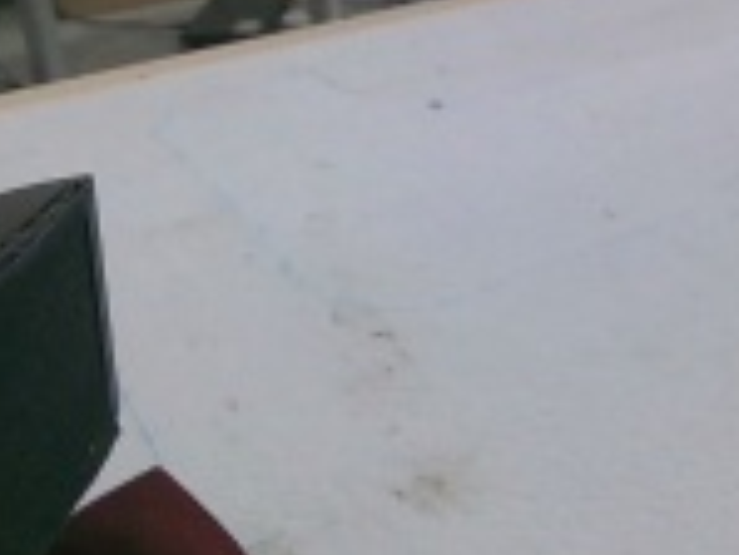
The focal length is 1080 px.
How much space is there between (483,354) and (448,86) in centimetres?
16.9

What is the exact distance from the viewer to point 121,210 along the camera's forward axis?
341 mm

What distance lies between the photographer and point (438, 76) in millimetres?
413

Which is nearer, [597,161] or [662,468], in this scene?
[662,468]

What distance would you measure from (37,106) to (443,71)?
0.155 metres

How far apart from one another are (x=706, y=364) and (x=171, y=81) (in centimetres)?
25.9

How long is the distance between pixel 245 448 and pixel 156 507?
0.142 ft

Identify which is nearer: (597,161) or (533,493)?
(533,493)

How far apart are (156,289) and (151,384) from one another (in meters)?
0.042

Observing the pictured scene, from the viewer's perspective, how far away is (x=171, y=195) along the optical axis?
346 mm

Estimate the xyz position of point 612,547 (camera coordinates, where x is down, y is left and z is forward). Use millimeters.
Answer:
(51, -46, 205)

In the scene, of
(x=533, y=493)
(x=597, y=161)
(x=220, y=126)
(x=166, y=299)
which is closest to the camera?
(x=533, y=493)

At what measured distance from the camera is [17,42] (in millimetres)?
2464

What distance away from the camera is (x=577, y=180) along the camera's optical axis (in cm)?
33.0

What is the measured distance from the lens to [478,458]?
0.753 feet

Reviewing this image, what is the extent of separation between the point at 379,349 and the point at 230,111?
0.538 ft

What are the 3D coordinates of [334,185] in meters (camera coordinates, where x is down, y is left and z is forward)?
(-0.029, 0.010, 0.341)

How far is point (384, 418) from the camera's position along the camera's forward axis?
243 millimetres

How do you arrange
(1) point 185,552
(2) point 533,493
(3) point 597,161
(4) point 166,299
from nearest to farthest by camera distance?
(1) point 185,552 < (2) point 533,493 < (4) point 166,299 < (3) point 597,161

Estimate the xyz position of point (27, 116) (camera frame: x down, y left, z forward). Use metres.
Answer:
(-0.061, 0.126, 0.411)

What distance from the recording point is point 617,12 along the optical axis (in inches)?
18.21

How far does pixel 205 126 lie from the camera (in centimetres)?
38.9

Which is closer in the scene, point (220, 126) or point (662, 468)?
point (662, 468)
